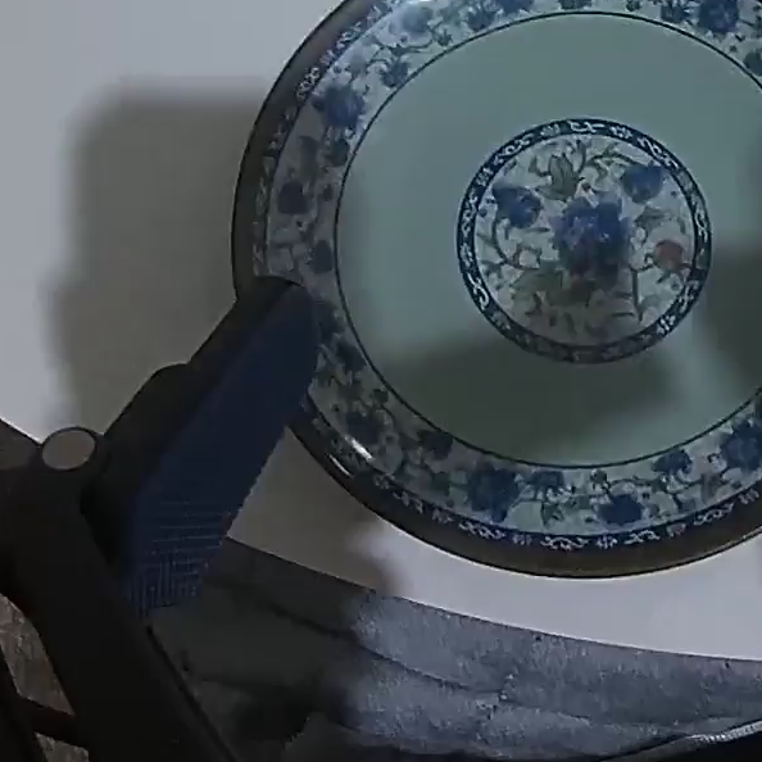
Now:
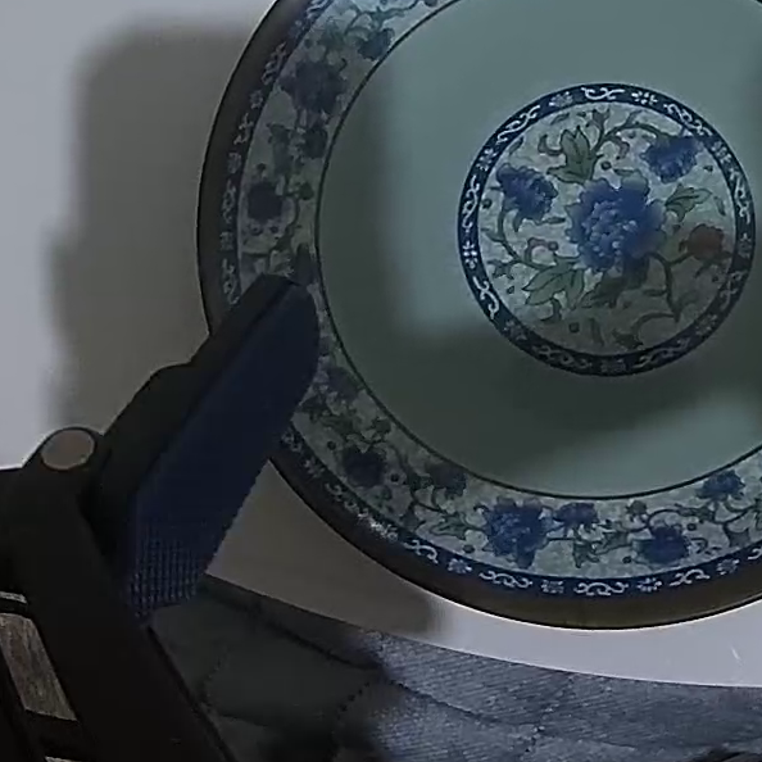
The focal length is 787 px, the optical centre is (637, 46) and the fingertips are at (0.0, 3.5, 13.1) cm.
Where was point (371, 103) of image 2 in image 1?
[387, 124]
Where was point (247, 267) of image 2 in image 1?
[274, 253]
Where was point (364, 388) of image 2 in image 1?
[369, 362]
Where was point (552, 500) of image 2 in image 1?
[526, 467]
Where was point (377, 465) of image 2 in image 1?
[376, 427]
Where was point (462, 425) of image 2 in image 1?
[452, 398]
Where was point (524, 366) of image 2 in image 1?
[507, 351]
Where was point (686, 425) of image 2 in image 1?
[645, 408]
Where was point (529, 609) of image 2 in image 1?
[500, 557]
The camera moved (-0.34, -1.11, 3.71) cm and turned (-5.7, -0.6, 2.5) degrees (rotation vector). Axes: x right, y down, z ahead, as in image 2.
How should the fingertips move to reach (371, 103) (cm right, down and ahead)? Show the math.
Same point in image 1: (387, 124)
Lens distortion: small
With the camera's turn undone = (387, 124) rotated by (5.7, 0.6, -2.5) degrees = (399, 56)
Disparity in y = 56 − 103 = -47 px
Pixels from centre = 56 − 46 = 10 px
Depth = (focal length × move down − pixels from centre × move ahead) / disparity = (787 × (-1.11) − 10 × 3.71) / (-47) = (-873.57 − 37.1) / (-47) = -910.67 / (-47) = 19.4 cm
Right of the camera ≈ -6.8 cm
Down from the camera ≈ 1.5 cm
From the fingertips = (right, down, depth) − fingertips = (-6.8, 1.5, 19.4) − (0.0, 3.5, 13.1) = (-6.8, -2.0, 6.3) cm
If I closed now, would that point be between the fingertips? no
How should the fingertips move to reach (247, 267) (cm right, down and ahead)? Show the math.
Same point in image 1: (274, 253)
Lens distortion: noticeable, but triangulation still works here
With the camera's turn undone = (274, 253) rotated by (5.7, 0.6, -2.5) degrees = (299, 185)
Disparity in y = 185 − 267 = -82 px
Pixels from centre = 185 − 46 = 139 px
Depth = (focal length × move down − pixels from centre × move ahead) / disparity = (787 × (-1.11) − 139 × 3.71) / (-82) = (-873.57 − 515.69) / (-82) = -1389.26 / (-82) = 16.9 cm
Right of the camera ≈ -9.4 cm
Down from the camera ≈ 5.4 cm
From the fingertips = (right, down, depth) − fingertips = (-9.4, 5.4, 16.9) − (0.0, 3.5, 13.1) = (-9.4, 1.9, 3.8) cm
If I closed now, would that point be between the fingertips? no
